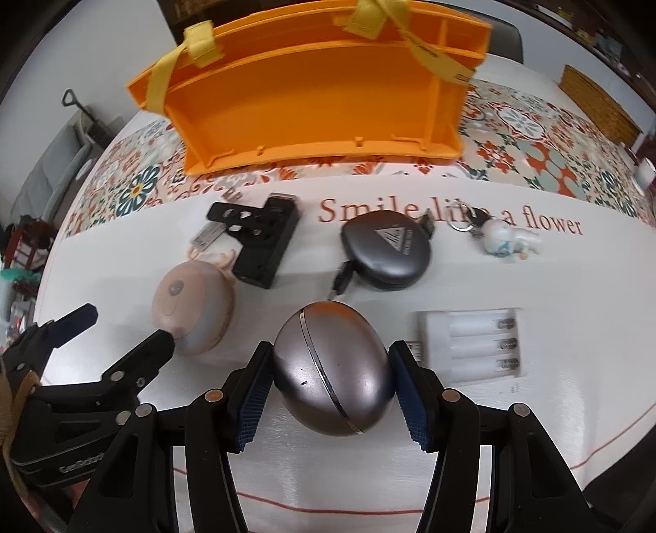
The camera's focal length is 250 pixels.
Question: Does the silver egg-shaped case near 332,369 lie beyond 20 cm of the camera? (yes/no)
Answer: no

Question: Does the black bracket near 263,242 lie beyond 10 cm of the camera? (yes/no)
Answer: yes

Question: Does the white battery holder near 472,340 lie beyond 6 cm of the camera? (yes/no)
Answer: yes

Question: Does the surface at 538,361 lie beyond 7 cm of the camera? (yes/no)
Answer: yes

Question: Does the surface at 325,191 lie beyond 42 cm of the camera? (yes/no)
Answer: no

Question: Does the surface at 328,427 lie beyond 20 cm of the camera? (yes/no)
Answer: no

